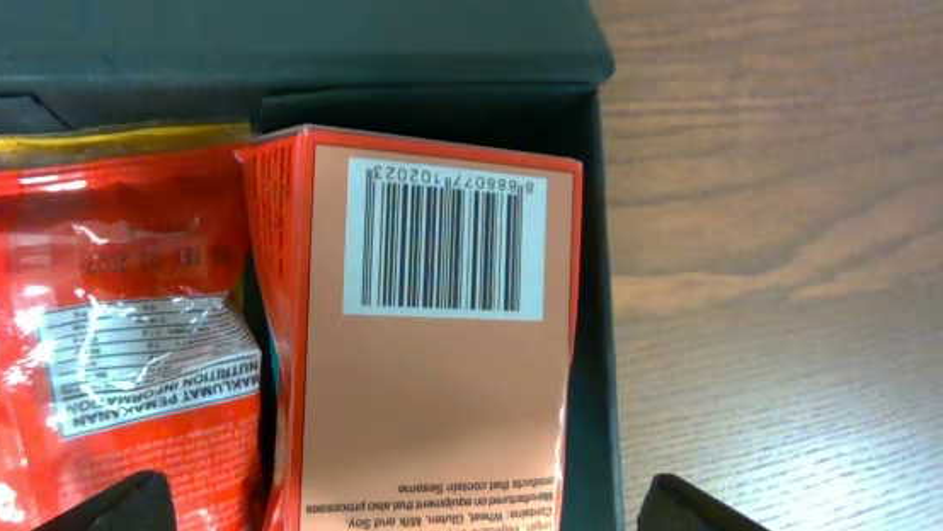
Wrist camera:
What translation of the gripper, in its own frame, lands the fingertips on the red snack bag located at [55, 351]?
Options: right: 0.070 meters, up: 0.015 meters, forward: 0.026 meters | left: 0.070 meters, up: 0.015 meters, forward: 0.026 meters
left: 0.070 meters, up: 0.015 meters, forward: 0.026 meters
